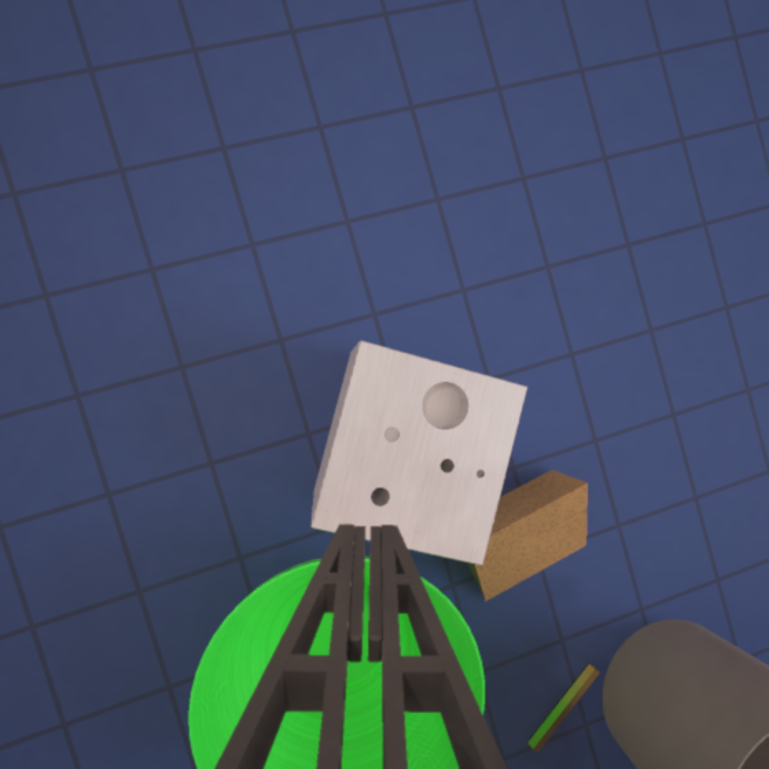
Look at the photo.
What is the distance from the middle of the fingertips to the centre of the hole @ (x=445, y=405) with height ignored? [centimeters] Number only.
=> 5.2
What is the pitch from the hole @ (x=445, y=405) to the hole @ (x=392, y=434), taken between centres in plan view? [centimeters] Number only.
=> 2.9
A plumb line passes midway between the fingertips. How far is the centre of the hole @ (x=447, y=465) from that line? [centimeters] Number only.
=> 4.9
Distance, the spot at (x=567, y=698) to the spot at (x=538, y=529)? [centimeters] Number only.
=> 12.4
